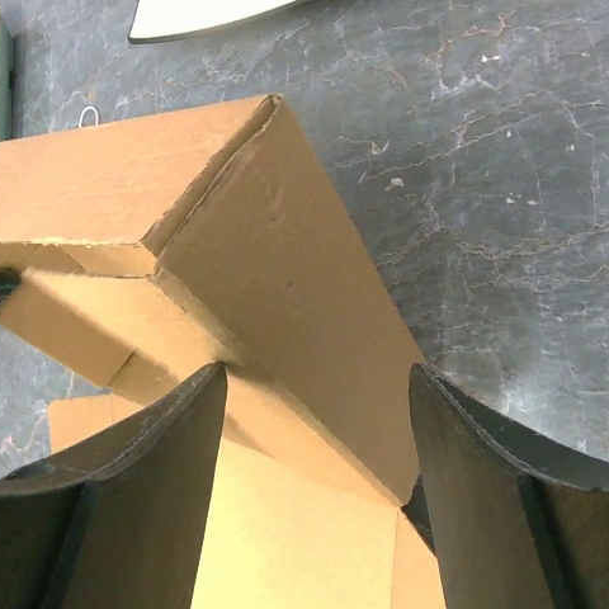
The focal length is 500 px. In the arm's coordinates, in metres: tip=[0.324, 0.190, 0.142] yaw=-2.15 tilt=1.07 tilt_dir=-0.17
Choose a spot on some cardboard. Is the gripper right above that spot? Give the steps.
Cardboard: at (178, 241)
Going straight down, the gripper lands at: (317, 374)
Offset right in the picture: about -0.001 m
Offset up in the picture: about 0.032 m
Picture right, in the arm's axes = (cos(yaw), sin(yaw)) = (cos(-2.15), sin(-2.15)) = (-0.547, -0.837)
Picture up, in the arm's axes = (-sin(yaw), cos(yaw)) = (0.837, -0.547)
Move = offset right * picture right + offset up * picture up = -0.001 * (-0.547, -0.837) + 0.032 * (0.837, -0.547) = (0.027, -0.017) m
New position = tip + move = (0.324, 0.190) + (0.027, -0.017) = (0.351, 0.173) m
Distance to move = sqrt(0.027^2 + (-0.017)^2) = 0.032 m
Lined up (within 0.02 m)? 0.032 >= 0.02, so no
